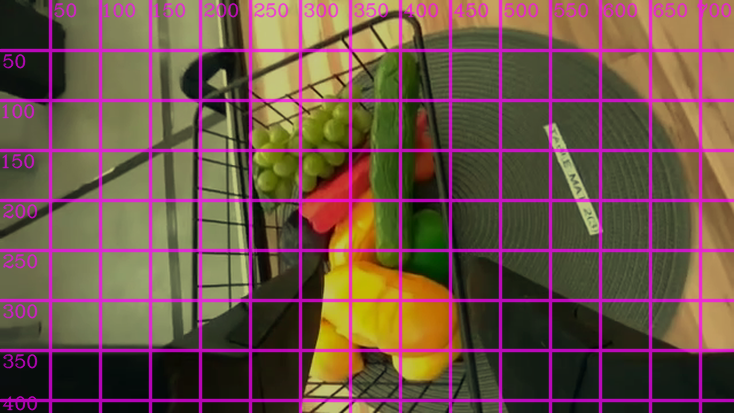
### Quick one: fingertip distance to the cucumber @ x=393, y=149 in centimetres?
17.4

